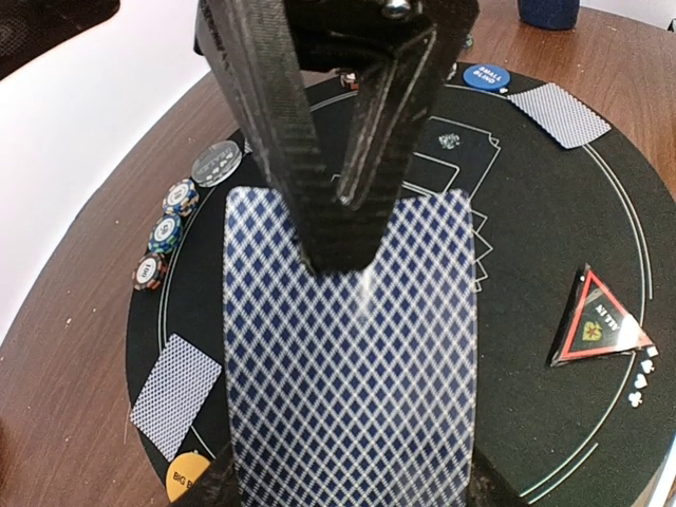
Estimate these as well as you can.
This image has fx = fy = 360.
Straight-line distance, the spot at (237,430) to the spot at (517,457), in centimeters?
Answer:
16.4 cm.
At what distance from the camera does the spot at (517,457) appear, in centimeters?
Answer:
16.0 cm.
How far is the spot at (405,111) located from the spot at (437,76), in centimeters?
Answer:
1.3 cm.
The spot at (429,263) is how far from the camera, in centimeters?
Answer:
7.7 cm.
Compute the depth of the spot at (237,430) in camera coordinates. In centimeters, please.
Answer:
6.9 cm.
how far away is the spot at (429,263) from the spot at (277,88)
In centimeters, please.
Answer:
4.9 cm.
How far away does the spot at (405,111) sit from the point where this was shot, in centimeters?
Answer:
7.7 cm.
